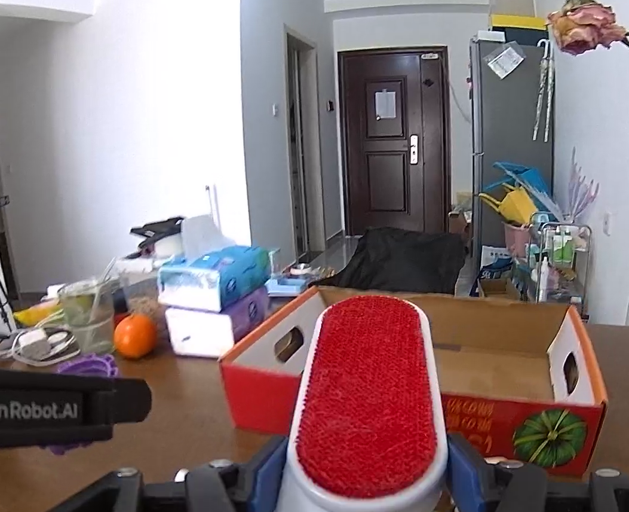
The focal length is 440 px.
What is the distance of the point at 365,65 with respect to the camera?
14.655ft

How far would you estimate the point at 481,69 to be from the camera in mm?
2663

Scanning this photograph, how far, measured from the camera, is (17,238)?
372.3 cm

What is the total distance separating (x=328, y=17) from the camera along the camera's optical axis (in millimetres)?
4382

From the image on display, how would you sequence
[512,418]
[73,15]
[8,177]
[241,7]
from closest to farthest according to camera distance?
[512,418], [241,7], [73,15], [8,177]

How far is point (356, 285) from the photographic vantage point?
1.820 m

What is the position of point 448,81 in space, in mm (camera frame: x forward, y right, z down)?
(4236, 1317, -1860)

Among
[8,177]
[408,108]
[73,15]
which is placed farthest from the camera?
[408,108]

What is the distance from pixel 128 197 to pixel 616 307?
123.61 inches

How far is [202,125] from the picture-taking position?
9.289ft

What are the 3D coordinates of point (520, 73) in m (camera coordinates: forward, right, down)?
(2.575, 1.307, -1.284)

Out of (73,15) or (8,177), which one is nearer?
(73,15)

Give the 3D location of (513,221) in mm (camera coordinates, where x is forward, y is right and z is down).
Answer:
(2515, 1191, -246)

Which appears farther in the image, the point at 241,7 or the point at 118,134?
the point at 118,134

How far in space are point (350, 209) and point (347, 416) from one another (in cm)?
482.8

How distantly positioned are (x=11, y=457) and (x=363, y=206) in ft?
15.207

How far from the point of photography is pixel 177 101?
9.309 feet

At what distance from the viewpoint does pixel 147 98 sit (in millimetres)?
2901

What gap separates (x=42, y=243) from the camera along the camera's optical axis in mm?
3601

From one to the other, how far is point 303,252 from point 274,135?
1.154 m

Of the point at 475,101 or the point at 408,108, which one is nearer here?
the point at 475,101

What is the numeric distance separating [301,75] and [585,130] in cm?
279.2

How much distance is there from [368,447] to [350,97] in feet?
15.901
